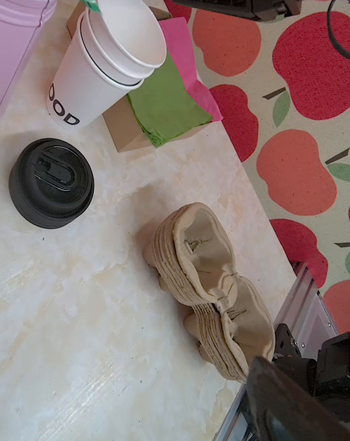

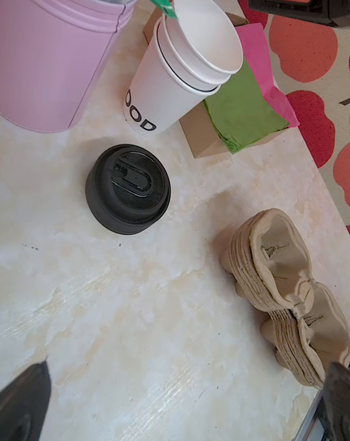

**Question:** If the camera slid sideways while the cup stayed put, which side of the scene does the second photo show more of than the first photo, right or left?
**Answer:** Left

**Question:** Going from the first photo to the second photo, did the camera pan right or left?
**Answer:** Left

